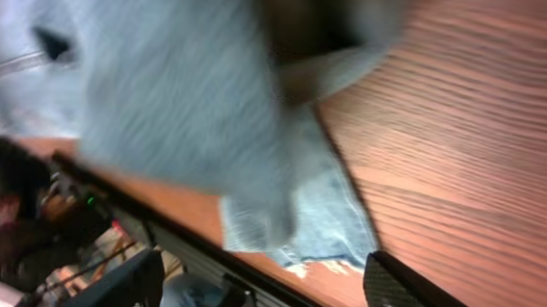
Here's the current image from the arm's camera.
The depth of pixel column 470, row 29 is 13.5 cm.
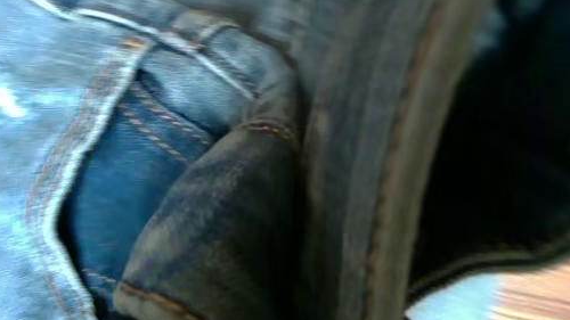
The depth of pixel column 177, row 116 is 15.6 cm.
